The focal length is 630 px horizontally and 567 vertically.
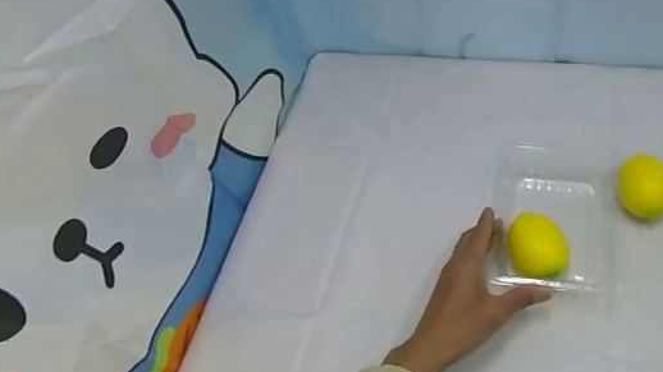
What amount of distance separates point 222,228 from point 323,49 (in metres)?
0.318

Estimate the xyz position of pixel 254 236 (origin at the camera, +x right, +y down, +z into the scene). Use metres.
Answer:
(-0.079, 0.059, 0.724)

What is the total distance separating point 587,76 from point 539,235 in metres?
0.291

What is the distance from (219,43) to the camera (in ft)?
2.057

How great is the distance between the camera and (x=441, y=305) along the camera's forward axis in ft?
1.779

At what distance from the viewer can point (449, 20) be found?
29.16 inches

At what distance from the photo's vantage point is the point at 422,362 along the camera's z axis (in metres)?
0.515

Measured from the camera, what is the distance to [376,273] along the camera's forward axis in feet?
2.162

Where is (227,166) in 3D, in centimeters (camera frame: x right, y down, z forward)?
(-10.8, -2.5, 71.0)

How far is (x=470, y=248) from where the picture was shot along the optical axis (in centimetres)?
56.8

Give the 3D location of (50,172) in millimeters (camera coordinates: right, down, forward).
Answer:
(-188, -13, 481)

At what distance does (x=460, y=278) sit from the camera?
1.786 ft

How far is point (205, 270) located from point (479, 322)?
0.286 meters

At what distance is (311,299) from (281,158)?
0.656 ft

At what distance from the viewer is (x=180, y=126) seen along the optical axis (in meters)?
0.619

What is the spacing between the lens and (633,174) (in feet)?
2.007
